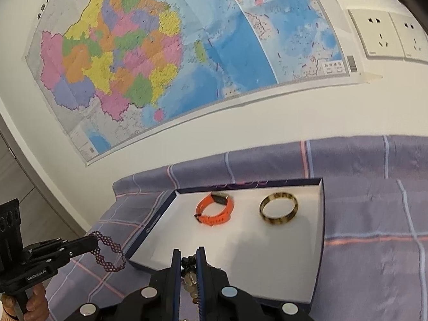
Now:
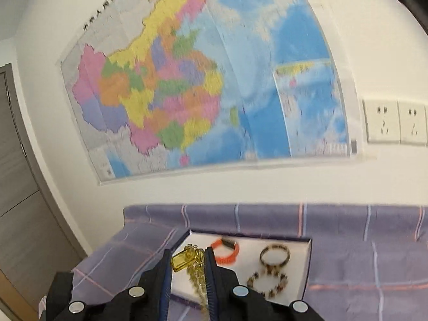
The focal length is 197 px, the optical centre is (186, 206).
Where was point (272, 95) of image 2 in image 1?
[238, 18]
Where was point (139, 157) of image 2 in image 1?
[115, 125]
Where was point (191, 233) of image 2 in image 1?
[178, 195]
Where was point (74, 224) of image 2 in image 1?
[76, 213]
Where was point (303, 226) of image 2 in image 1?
[309, 166]
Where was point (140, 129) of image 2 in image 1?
[109, 95]
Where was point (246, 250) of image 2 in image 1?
[242, 203]
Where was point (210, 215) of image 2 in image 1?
[199, 171]
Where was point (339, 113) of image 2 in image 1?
[324, 25]
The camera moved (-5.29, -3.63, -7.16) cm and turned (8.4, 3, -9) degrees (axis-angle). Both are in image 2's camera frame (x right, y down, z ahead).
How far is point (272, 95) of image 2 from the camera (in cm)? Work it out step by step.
Same point in image 1: (238, 18)
Lens distortion: too large to triangulate
Depth ≈ 31.7 cm
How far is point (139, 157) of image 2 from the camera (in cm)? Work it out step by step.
Same point in image 1: (115, 125)
Lens distortion: too large to triangulate
Depth ≈ 61.2 cm
